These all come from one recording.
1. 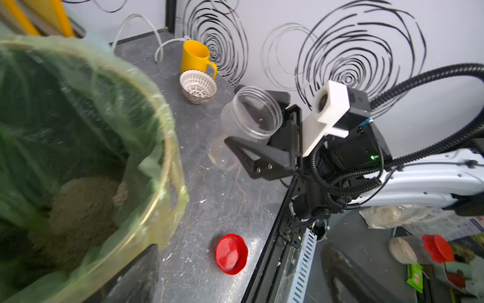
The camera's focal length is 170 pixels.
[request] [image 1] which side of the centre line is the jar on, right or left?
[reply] Right
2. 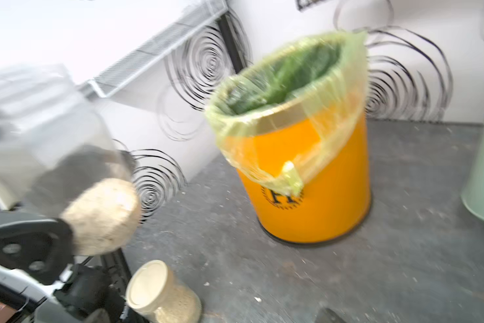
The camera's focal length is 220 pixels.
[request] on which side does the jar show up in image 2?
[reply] Left
